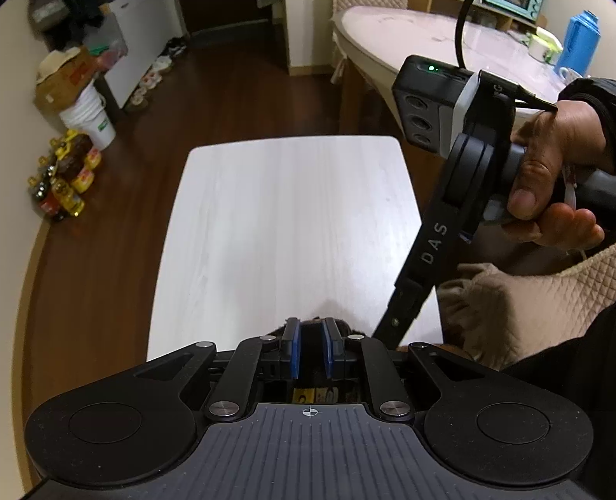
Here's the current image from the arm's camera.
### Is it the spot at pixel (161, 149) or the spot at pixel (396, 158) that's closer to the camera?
The spot at pixel (396, 158)

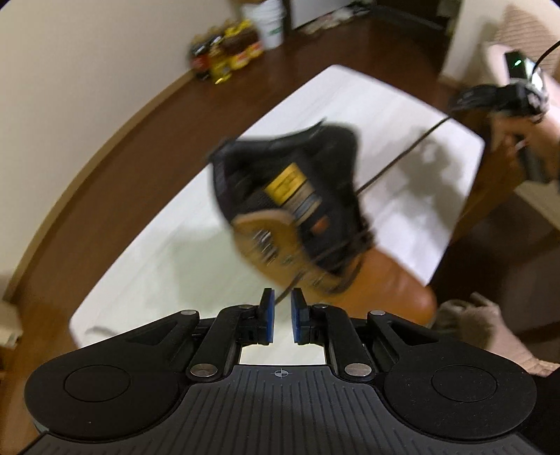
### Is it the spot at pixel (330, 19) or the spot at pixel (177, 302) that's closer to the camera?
The spot at pixel (177, 302)

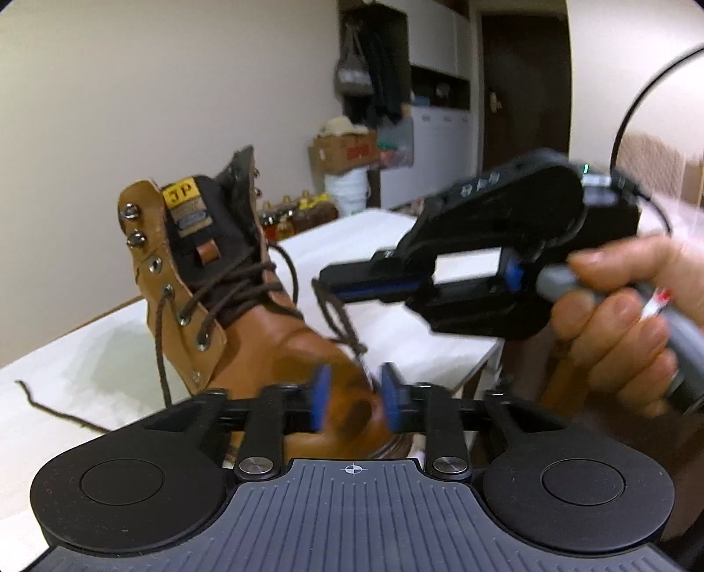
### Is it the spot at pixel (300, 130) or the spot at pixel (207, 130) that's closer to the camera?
The spot at pixel (207, 130)

